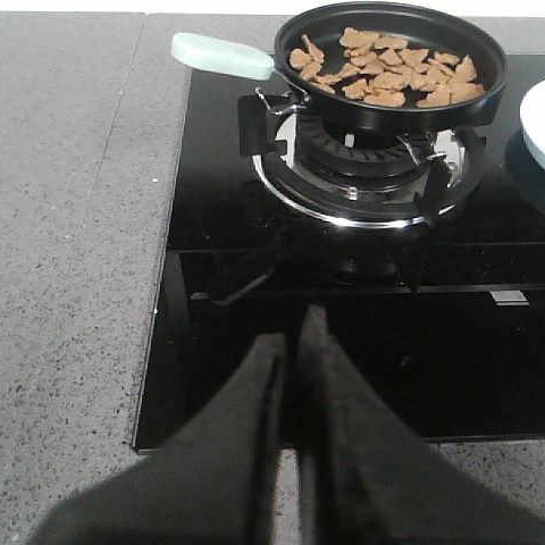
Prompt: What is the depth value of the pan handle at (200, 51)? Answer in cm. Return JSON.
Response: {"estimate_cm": 32.1}

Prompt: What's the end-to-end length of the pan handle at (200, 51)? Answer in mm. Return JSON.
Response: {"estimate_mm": 61}

